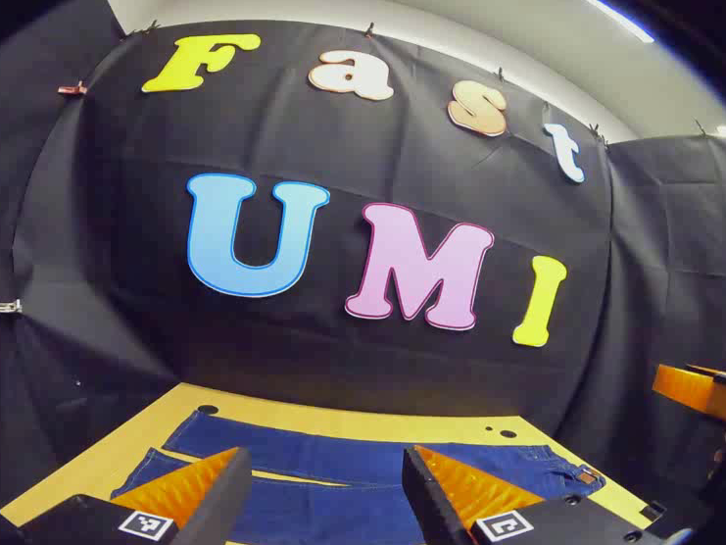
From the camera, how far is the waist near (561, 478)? 46.0 cm
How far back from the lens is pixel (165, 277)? 64.0 cm
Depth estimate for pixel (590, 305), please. 86.7 cm
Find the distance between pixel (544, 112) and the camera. 84.9 cm
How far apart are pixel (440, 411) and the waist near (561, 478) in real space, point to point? 42.8 cm
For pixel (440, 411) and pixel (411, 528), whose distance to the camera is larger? Pixel (440, 411)
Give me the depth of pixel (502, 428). 76.8 cm
